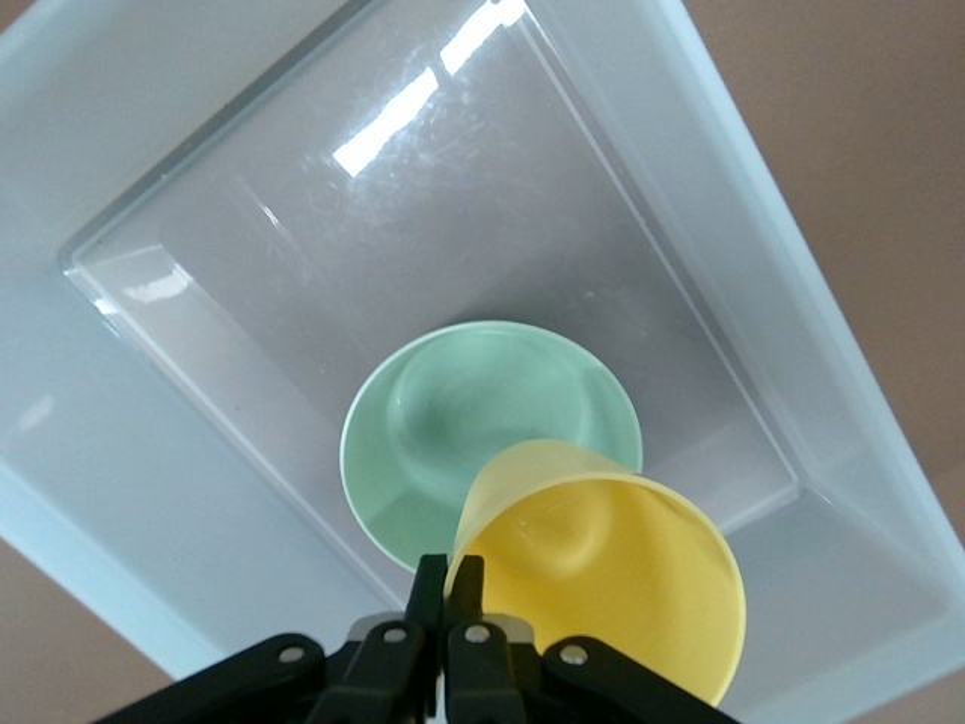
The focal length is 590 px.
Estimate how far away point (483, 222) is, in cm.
24.5
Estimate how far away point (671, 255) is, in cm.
25.0
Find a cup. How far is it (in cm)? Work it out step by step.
Pixel: (477, 388)
Edge pixels: (345, 486), (606, 368)
Size in pixels = √((606 − 345)² + (486 − 368)²) = 286 px
Physical size ≈ 11.7 cm
Distance = focal length × physical size / size in pixels = 590 × 11.7 / 286 = 24.1 cm
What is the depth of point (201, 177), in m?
0.238
